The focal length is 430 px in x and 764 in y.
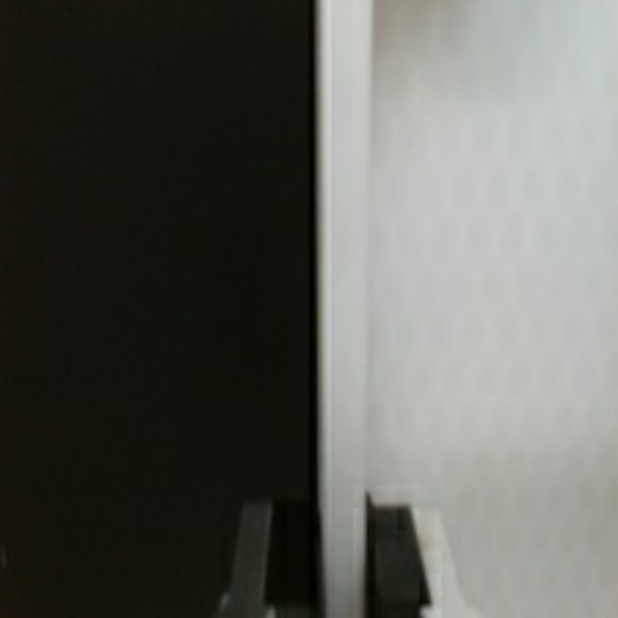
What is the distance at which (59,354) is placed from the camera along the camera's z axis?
0.137m

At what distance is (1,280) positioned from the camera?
0.135 m

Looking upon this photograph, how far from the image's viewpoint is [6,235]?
0.133 metres
